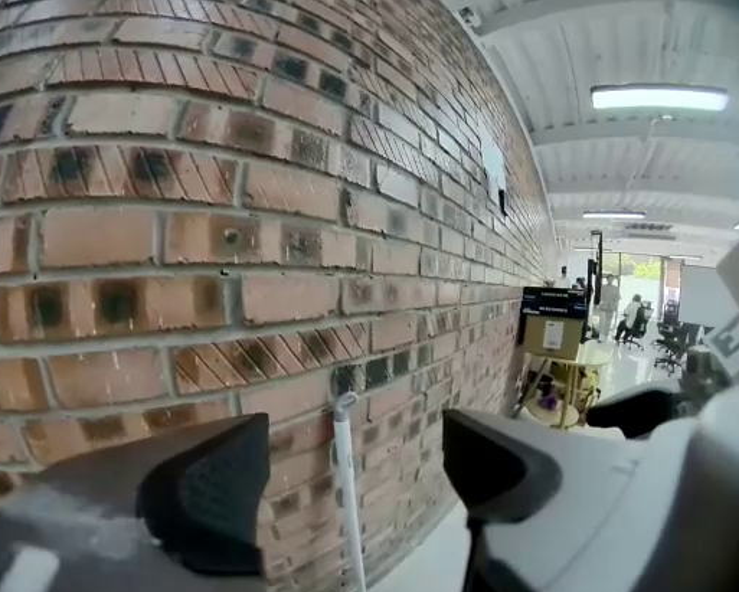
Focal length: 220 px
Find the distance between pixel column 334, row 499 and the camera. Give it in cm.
28.6 centimetres, roughly.
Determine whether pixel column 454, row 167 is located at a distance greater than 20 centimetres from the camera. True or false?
true
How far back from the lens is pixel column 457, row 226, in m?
0.487 metres, roughly.
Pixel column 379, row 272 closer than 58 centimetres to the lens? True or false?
true
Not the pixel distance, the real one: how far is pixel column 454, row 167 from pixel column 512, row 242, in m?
Somewhere around 0.604 metres.
